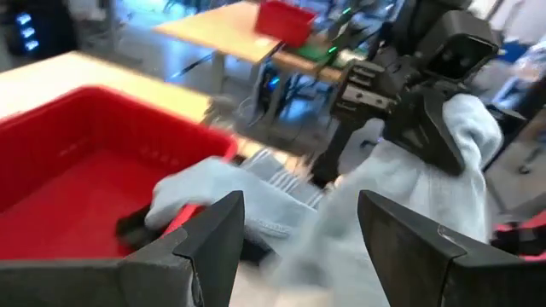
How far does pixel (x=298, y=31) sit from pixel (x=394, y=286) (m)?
2.104m.

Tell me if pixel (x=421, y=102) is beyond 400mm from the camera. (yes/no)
No.

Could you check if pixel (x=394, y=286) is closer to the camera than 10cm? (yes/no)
Yes.

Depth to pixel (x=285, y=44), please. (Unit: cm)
204.5cm.

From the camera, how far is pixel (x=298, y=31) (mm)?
1964mm.

